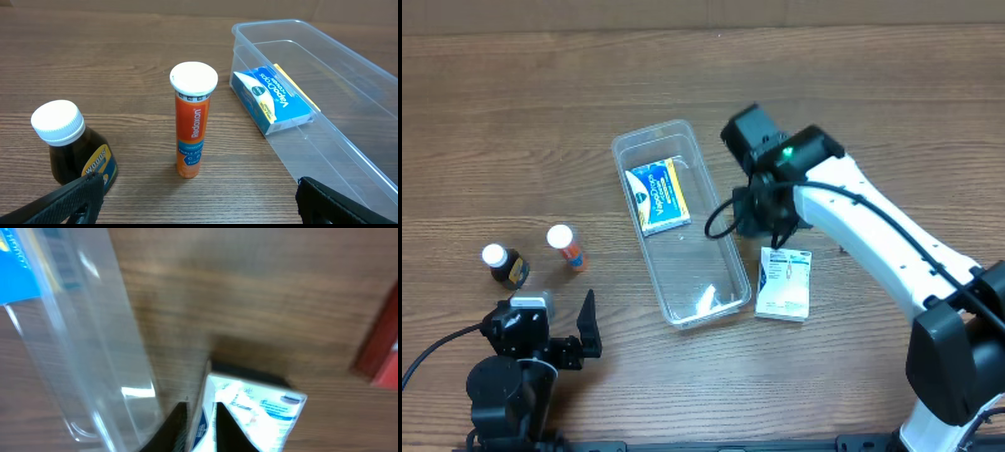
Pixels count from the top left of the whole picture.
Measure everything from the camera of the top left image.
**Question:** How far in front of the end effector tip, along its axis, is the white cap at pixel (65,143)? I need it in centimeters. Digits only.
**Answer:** 4.7

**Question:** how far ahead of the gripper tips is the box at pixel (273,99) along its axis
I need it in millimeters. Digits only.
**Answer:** 171

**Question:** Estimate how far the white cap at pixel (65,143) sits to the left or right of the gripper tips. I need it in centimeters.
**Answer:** 9.4 left

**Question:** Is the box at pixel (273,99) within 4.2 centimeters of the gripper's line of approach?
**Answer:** no

